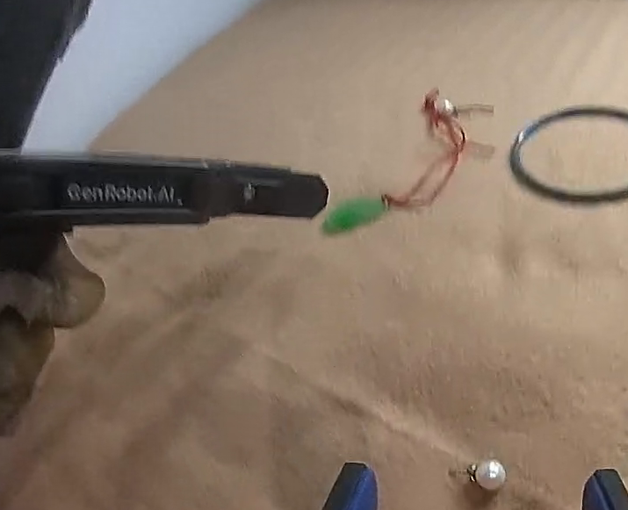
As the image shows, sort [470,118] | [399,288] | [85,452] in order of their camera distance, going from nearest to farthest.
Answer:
1. [399,288]
2. [85,452]
3. [470,118]

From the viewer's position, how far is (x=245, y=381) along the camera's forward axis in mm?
219

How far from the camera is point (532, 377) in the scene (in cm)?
16.0

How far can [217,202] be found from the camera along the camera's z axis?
6.60 inches

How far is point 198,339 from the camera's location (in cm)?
25.1

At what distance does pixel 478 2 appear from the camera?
393 millimetres

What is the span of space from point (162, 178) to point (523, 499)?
0.453 feet

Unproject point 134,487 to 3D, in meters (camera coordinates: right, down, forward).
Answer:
(-0.083, 0.094, 0.210)

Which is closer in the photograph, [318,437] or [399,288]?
[318,437]

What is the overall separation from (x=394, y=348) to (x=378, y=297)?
0.03m

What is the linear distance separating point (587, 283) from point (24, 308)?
19.5 cm

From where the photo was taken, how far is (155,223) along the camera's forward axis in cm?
15.2

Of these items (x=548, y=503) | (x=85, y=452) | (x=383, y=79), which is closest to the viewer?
(x=548, y=503)

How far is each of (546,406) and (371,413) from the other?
2.38 inches

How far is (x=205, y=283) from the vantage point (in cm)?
27.7

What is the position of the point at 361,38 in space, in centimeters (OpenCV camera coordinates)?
(2.9, -17.7, 41.8)

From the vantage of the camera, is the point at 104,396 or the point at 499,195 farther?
the point at 104,396

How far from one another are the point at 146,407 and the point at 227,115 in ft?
0.81

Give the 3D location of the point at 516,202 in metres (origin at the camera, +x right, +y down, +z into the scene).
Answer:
(0.085, -0.024, 0.217)

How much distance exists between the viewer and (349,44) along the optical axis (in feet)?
1.37

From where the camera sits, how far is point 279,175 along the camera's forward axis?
0.21 meters

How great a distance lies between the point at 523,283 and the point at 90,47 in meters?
0.52

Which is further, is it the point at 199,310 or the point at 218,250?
the point at 218,250
